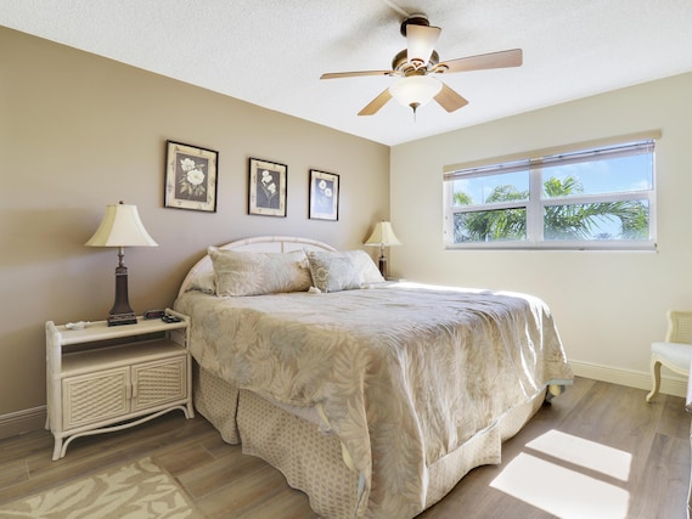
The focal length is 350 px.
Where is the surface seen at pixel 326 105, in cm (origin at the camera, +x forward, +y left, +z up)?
(321, 19, 142)

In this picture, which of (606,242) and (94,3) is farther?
(606,242)

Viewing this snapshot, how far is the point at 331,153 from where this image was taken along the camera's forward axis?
3.89m

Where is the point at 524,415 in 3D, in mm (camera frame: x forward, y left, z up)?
(2255, -1111, -975)

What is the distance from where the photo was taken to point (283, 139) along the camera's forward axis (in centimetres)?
341

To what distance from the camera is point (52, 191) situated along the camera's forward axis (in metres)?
2.15

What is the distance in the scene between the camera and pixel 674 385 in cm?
278

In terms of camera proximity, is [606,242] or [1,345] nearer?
[1,345]

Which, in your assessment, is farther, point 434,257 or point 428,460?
point 434,257

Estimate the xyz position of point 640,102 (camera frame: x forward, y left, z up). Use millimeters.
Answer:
(2937, -2351, 1259)

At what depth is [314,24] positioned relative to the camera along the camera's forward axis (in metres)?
2.05

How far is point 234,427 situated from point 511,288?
9.50ft

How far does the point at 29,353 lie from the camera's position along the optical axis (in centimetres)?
208

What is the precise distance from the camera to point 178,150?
2.68 m

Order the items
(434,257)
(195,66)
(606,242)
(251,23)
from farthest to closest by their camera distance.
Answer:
(434,257) → (606,242) → (195,66) → (251,23)

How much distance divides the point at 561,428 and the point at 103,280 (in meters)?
3.17

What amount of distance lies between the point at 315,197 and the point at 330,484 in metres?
2.79

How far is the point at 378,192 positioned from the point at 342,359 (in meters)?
3.40

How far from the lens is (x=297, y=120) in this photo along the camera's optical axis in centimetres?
353

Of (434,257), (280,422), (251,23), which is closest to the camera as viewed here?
(280,422)

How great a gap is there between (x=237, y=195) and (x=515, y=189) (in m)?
2.77

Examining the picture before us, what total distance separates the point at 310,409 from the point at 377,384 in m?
0.37

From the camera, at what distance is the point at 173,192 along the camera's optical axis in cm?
267
